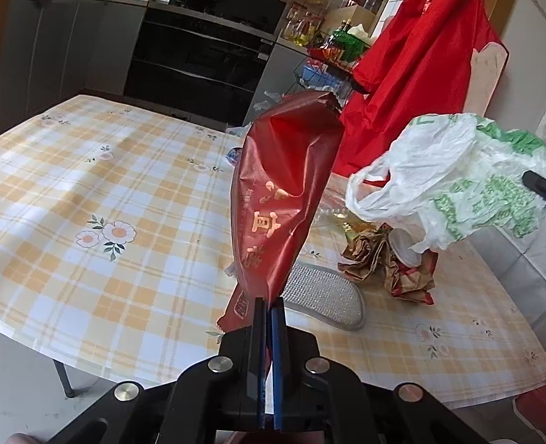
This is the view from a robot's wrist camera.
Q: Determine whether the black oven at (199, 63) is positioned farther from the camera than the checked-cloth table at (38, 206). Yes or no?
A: yes
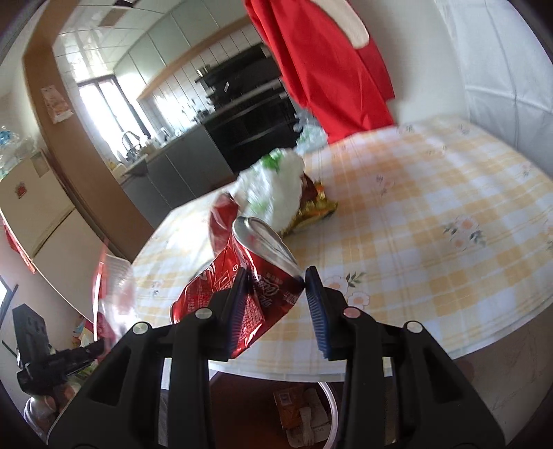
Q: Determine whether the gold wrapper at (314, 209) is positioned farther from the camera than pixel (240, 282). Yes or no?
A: yes
